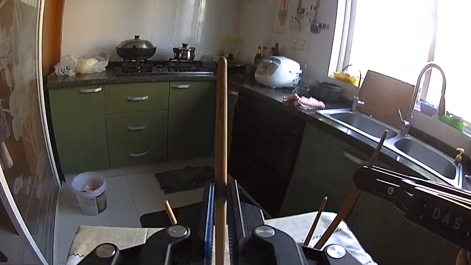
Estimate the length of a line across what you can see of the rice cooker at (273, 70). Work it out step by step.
Physical size ≈ 30.3 cm
Edge pixels: (257, 65), (298, 78)
Size in the image = sqrt((298 - 257)^2 + (78 - 65)^2) = 43 px
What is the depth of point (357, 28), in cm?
129.5
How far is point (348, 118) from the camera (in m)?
1.143
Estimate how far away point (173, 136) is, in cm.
176.9
